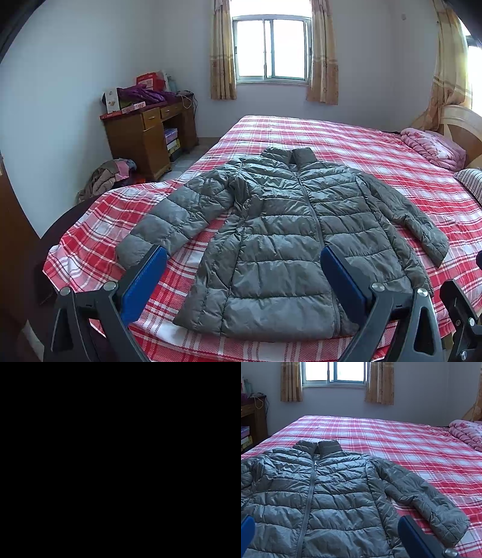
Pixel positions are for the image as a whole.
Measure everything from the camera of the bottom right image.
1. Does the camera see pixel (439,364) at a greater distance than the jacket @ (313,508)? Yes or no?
yes
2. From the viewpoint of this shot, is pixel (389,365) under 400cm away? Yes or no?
yes
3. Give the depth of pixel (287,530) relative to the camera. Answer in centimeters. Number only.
32.2
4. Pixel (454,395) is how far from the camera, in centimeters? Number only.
223.1
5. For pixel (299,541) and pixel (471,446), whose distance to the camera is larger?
pixel (471,446)
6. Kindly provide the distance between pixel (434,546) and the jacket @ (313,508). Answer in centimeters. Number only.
36.0
